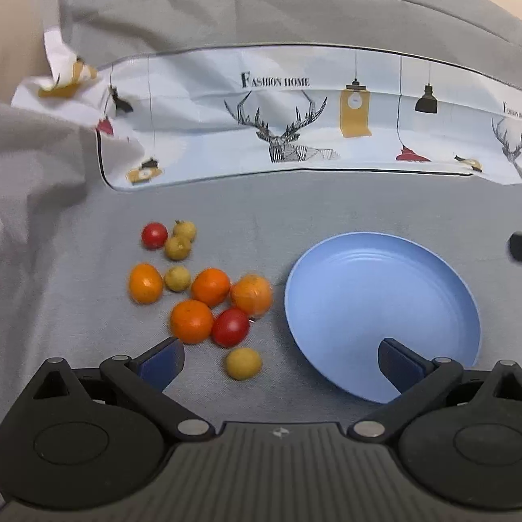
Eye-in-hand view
distance from the blue plate at x=356, y=290 to the orange at x=191, y=317 is roughly 16.4 centimeters
The orange at x=191, y=317 is approximately 3.7 centimeters in width.
From the viewpoint of this photo, the blue plate at x=356, y=290 is 29.8 centimeters away.
